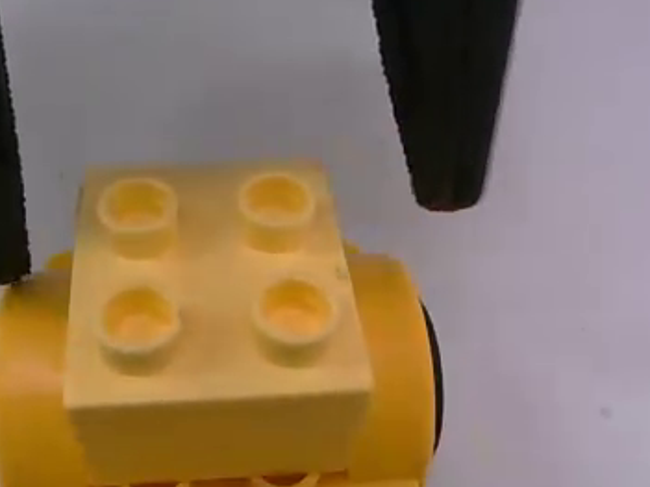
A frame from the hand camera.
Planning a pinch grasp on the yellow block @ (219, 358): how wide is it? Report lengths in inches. 1.2 inches
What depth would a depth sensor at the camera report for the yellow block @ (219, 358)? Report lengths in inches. 2.9 inches
